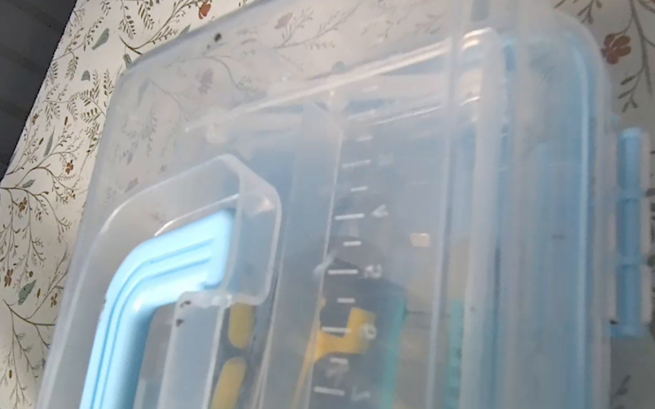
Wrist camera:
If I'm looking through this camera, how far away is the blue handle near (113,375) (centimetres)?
13.4 centimetres.
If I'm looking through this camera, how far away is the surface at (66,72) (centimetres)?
55.9 centimetres.
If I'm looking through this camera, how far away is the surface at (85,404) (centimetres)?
13.2 centimetres.
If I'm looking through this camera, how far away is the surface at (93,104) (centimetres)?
49.3 centimetres.
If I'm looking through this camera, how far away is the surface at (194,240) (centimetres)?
14.1 centimetres.
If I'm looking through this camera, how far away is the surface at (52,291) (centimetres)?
43.0 centimetres.
